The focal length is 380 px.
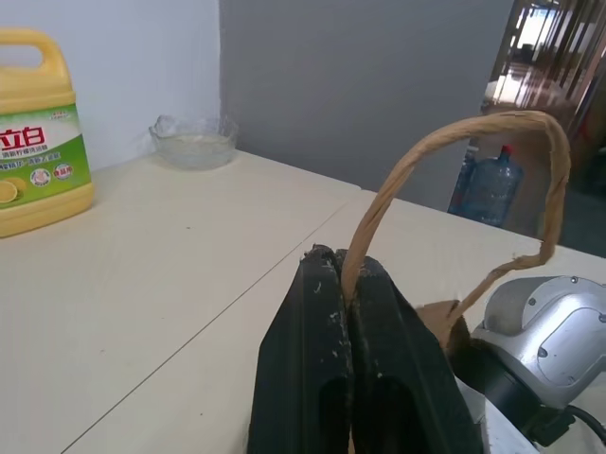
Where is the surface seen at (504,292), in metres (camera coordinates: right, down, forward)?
(0.125, 0.040, 0.227)

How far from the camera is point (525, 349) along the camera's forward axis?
0.20m

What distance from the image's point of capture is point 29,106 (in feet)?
1.42

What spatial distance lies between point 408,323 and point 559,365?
18.0cm

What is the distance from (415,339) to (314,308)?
1.8 centimetres

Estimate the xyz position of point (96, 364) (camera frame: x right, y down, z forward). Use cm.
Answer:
(-17.5, 11.7, 31.5)

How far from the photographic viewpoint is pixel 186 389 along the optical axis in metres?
0.30

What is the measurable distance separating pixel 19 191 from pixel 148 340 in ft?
0.92

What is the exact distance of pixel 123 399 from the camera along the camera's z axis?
0.29 m

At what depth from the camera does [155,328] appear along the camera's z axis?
0.35 m

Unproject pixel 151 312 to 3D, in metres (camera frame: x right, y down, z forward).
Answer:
(-0.151, 0.085, 0.373)

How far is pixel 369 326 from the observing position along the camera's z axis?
6.4 cm

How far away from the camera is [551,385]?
19.2cm

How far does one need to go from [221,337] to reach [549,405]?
0.856ft

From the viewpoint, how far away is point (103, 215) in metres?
0.53

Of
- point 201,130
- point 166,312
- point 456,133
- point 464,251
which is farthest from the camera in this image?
point 201,130

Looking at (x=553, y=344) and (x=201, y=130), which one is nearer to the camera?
(x=553, y=344)

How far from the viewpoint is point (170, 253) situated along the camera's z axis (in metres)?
0.47

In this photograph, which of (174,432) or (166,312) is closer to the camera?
(174,432)

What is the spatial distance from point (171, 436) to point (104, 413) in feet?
0.18

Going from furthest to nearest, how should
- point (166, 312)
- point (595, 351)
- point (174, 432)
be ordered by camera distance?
point (166, 312), point (174, 432), point (595, 351)

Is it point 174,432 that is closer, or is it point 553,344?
point 553,344
